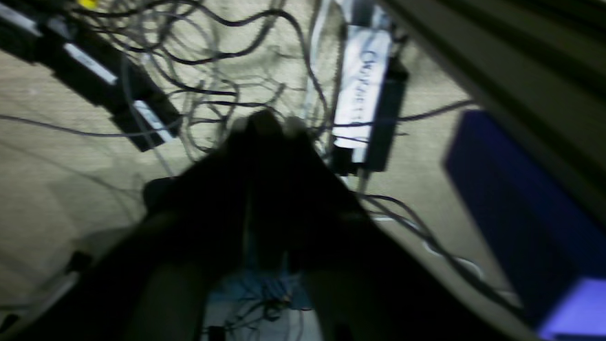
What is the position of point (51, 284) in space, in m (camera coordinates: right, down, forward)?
(-0.720, 0.326, 1.003)

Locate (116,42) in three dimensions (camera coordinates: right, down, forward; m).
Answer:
(-0.295, -0.203, 0.562)

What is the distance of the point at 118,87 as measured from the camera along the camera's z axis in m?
0.567

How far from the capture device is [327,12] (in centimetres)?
60.4

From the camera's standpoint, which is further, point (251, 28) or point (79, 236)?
point (79, 236)

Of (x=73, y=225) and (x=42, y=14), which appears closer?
(x=42, y=14)

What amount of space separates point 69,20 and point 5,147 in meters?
0.423

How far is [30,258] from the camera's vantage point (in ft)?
3.093

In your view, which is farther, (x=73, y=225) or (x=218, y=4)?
(x=73, y=225)

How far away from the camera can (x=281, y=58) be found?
2.127 ft

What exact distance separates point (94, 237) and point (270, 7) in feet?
2.331

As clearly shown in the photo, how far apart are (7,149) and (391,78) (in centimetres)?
79.7

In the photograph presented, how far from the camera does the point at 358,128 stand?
638mm

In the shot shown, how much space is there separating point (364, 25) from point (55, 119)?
62.5 centimetres

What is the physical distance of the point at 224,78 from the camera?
66.4cm

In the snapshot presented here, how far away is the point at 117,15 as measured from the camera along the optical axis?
533 mm

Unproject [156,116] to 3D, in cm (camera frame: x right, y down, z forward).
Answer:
(-25.0, -9.2, 61.4)

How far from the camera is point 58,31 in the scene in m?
0.499

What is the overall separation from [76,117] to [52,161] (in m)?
0.139

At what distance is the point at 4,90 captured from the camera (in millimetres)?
671

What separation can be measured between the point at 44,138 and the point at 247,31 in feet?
1.618
